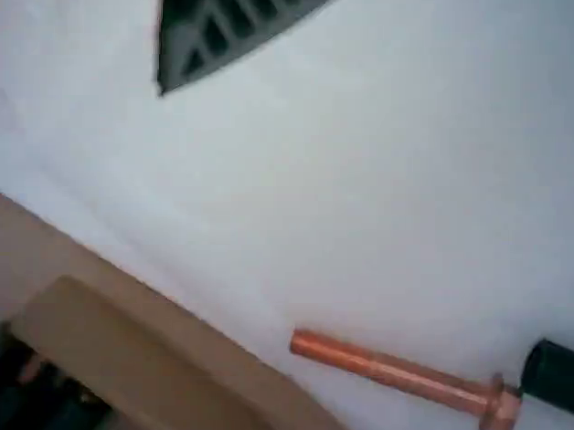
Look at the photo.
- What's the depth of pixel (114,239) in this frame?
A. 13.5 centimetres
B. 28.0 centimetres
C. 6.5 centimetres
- B
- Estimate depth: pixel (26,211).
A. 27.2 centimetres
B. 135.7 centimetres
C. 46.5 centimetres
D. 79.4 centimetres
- A
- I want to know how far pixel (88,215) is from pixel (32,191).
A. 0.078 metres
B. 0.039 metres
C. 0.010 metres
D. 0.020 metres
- B
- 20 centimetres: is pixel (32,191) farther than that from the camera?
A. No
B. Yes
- B
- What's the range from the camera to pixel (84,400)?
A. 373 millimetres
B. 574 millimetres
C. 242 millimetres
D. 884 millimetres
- C
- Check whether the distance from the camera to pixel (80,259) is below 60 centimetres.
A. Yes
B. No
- A
